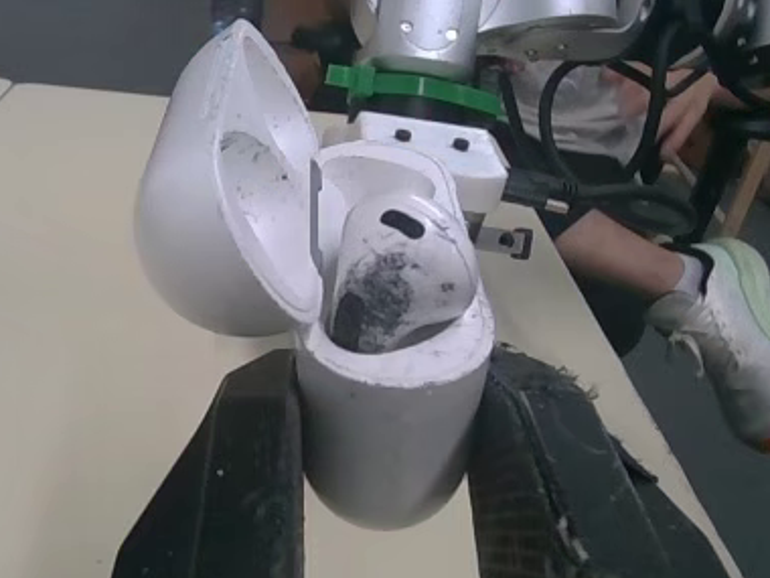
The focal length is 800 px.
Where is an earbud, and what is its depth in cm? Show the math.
Position in the image: (406, 282)
Edges: (337, 267), (476, 284)
Size in the image = sqrt((476 - 337)^2 + (284 - 267)^2) = 140 px
True size ≈ 1.4 cm
Depth = focal length * true size / size in the image = 800 * 1.4 / 140 = 8.0 cm
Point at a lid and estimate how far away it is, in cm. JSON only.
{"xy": [248, 185], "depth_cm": 8.6}
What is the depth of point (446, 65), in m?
0.323
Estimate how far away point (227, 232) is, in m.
0.077
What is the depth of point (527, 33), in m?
0.335
